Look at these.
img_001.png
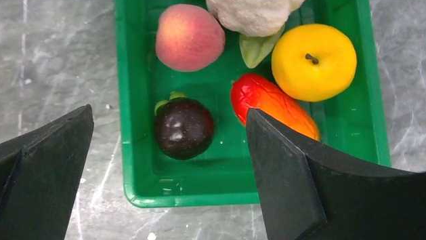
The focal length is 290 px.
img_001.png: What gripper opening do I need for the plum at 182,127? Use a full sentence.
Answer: The real-world width of the plum at 182,127 is close to 6.2 centimeters.
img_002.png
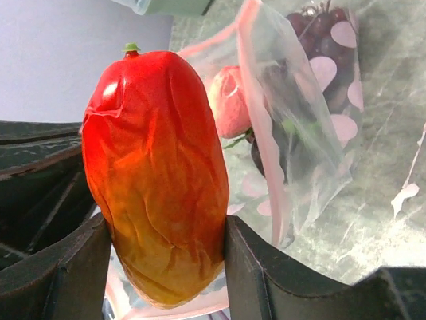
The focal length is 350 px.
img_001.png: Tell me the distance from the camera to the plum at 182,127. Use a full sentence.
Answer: The photo places the plum at 182,127 at a depth of 28.5 centimeters.
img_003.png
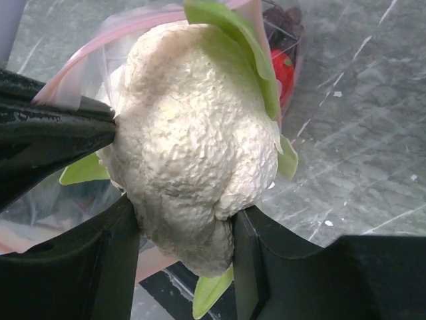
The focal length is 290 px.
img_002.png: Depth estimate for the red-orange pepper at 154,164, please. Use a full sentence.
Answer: The distance from the camera to the red-orange pepper at 154,164 is 11.5 centimeters.
